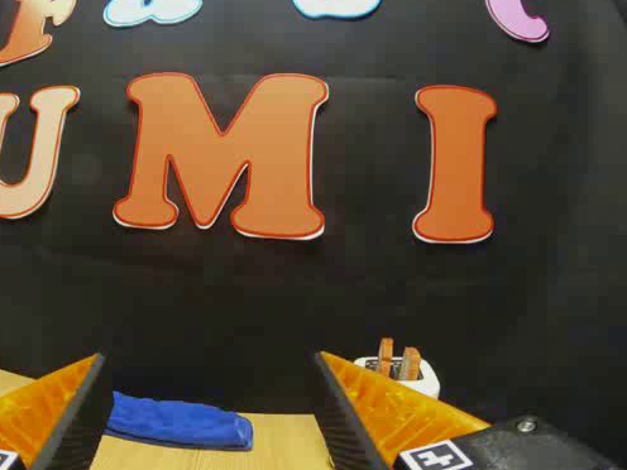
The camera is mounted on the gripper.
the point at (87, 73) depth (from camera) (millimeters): 683
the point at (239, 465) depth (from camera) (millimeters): 496
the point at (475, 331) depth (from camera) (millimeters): 672
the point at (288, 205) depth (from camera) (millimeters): 667
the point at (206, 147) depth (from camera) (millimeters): 671
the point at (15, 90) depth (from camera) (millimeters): 674
